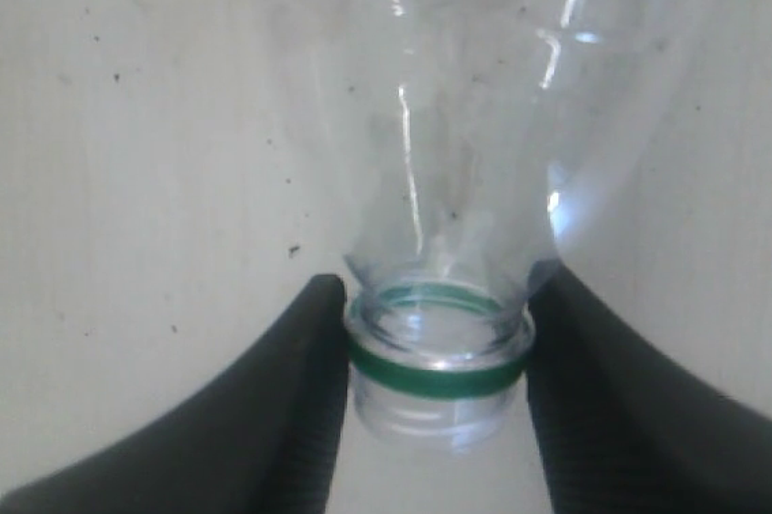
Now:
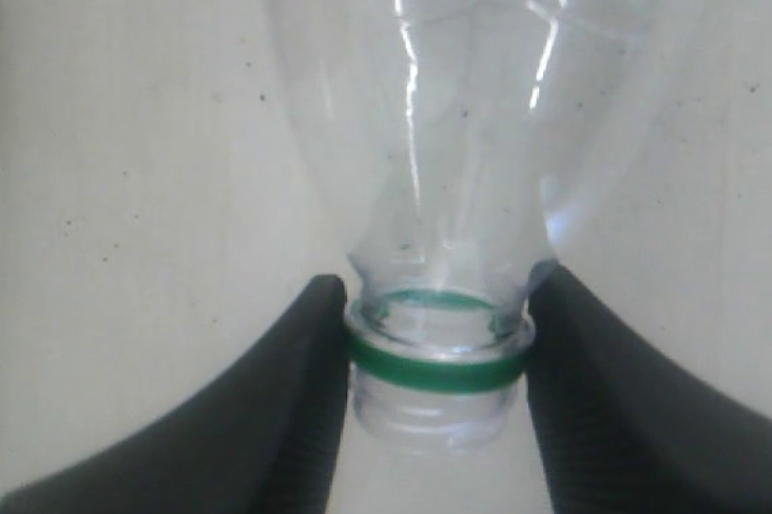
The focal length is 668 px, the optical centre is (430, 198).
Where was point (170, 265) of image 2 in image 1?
[31, 272]
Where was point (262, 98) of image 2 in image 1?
[118, 75]
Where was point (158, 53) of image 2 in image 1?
out of view
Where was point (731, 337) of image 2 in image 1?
[653, 325]
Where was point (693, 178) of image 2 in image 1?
[606, 151]
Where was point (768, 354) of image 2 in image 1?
[692, 341]
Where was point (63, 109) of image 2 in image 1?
out of view
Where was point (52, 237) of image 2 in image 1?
out of view
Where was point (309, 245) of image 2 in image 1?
[187, 243]
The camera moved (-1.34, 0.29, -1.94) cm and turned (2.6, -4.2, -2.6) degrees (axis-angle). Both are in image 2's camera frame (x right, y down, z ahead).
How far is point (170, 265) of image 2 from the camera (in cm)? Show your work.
In image 1: (31, 272)
Lens distortion: small
With the camera's turn undone = (31, 272) rotated by (-2.6, 4.2, 2.6) degrees = (89, 283)
Parallax in x = 89 - 170 = -81 px
Pixels from centre = 89 - 430 = -341 px
Depth = (focal length · move right - pixels from centre · move ahead) / parallax = (668 · (-1.34) - (-341) · (-1.94)) / (-81) = (-895.12 - 661.54) / (-81) = -1556.66 / (-81) = 19.2 cm
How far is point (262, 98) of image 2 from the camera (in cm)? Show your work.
In image 1: (118, 75)
Lens distortion: small
With the camera's turn undone = (118, 75) rotated by (-2.6, 4.2, 2.6) degrees = (183, 97)
Parallax in x = 183 - 262 = -79 px
Pixels from centre = 183 - 430 = -247 px
Depth = (focal length · move right - pixels from centre · move ahead) / parallax = (668 · (-1.34) - (-247) · (-1.94)) / (-79) = (-895.12 - 479.18) / (-79) = -1374.3 / (-79) = 17.4 cm
